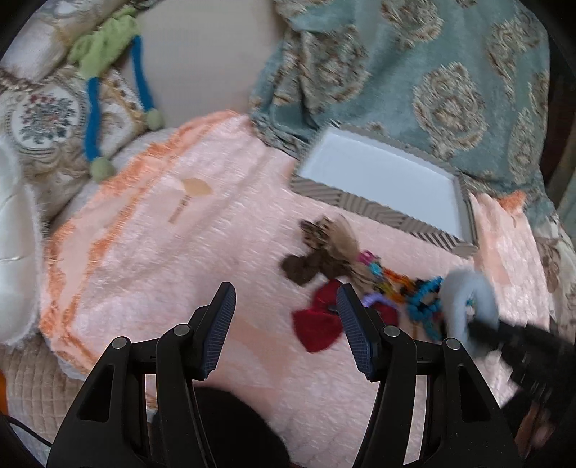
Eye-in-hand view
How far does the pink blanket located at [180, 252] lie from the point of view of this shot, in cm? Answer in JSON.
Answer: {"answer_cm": 23.0}
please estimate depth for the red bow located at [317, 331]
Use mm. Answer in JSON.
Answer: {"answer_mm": 198}
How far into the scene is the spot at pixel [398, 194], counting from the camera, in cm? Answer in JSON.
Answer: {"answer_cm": 35.5}
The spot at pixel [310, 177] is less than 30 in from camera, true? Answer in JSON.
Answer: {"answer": true}
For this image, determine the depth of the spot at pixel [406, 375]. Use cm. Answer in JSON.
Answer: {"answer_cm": 5.1}
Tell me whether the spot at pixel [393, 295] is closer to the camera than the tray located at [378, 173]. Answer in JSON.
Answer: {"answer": true}
